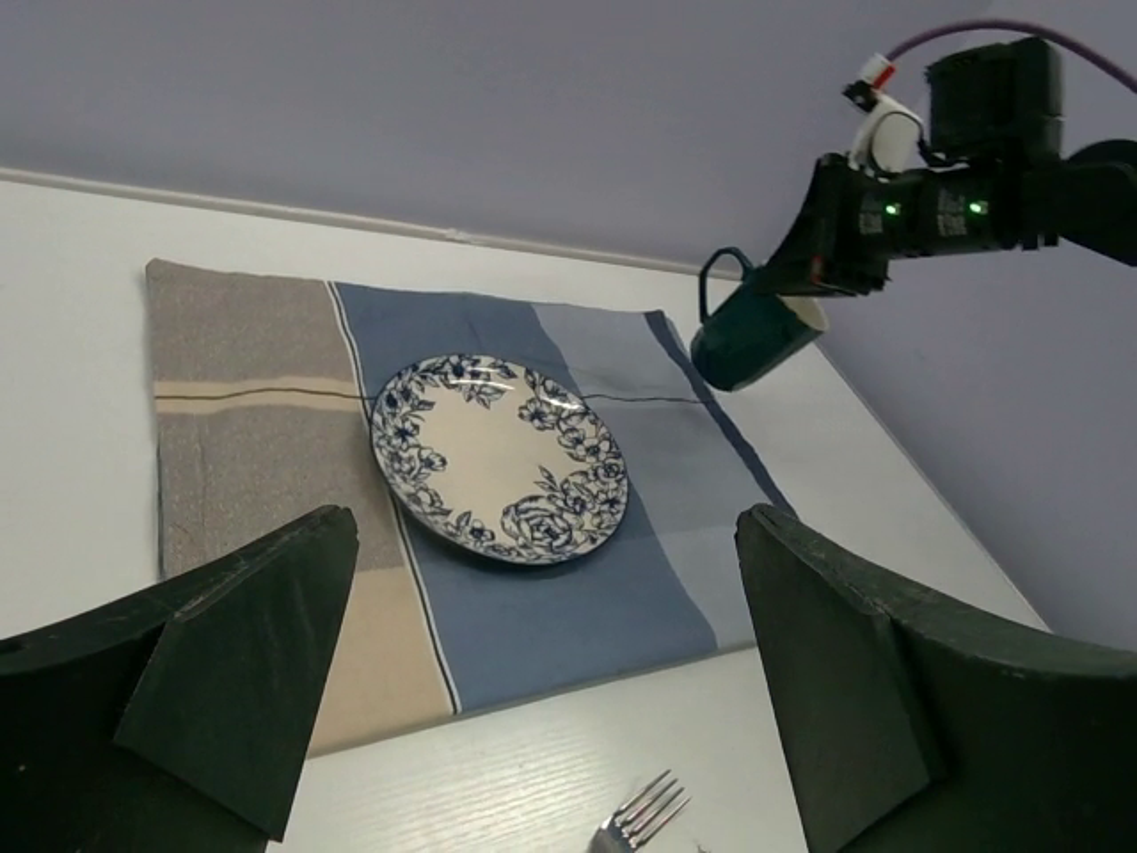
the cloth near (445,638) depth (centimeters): 44
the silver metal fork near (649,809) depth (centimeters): 43
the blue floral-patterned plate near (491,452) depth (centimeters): 57
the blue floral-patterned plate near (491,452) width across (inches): 8
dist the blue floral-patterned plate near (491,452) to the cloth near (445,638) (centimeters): 17
